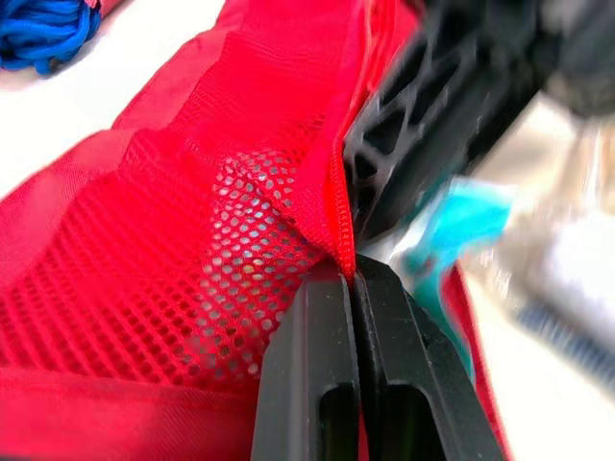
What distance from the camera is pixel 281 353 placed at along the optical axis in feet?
0.21

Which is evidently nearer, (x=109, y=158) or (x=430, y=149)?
(x=430, y=149)

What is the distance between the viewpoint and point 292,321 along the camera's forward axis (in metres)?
0.07

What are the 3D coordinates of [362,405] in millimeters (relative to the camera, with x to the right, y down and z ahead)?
(9, 29, 63)

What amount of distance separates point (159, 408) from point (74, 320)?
0.04 meters

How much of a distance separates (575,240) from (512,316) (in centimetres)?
2.9

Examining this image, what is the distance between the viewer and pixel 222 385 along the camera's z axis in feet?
0.29

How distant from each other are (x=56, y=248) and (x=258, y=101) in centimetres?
9.7

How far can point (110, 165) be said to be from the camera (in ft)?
0.48

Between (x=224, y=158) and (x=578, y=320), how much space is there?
123 millimetres

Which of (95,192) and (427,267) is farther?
(95,192)

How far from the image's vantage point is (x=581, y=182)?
13.0 centimetres

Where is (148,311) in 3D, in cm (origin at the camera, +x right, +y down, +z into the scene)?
(-4.5, 2.3, 10.5)

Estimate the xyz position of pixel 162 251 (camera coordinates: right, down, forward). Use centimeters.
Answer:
(-4.6, 0.6, 11.8)

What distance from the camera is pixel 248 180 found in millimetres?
127

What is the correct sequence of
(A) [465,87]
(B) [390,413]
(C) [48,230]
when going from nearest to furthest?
(B) [390,413]
(A) [465,87]
(C) [48,230]

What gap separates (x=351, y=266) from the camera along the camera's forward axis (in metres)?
0.08

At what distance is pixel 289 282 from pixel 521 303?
0.235 feet

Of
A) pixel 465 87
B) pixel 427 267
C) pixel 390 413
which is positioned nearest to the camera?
pixel 390 413

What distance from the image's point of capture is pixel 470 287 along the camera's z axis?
12.1 centimetres

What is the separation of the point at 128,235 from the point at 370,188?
0.08 metres

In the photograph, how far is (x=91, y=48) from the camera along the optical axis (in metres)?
0.33

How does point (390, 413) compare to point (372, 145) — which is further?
point (372, 145)
